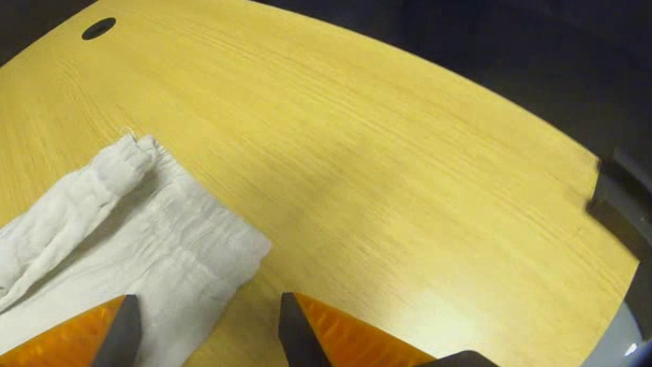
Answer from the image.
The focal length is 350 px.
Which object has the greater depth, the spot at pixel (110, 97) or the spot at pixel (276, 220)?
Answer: spot at pixel (110, 97)
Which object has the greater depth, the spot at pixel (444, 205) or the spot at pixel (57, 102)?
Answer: spot at pixel (57, 102)
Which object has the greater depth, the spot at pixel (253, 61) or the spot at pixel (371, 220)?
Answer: spot at pixel (253, 61)
